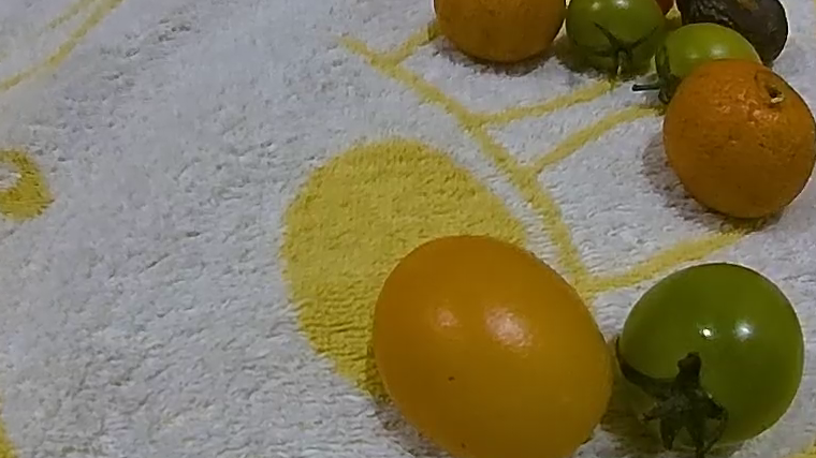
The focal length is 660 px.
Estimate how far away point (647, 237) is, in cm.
14.3
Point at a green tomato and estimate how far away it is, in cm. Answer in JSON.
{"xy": [709, 351], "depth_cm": 9.4}
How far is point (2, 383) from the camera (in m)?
0.127
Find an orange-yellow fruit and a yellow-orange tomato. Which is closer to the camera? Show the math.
Orange-yellow fruit: at (738, 133), depth: about 12.8 cm
Yellow-orange tomato: at (487, 346), depth: about 9.5 cm
Compare the depths: 9.5 < 12.8
Closer: yellow-orange tomato
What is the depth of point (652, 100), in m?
0.173
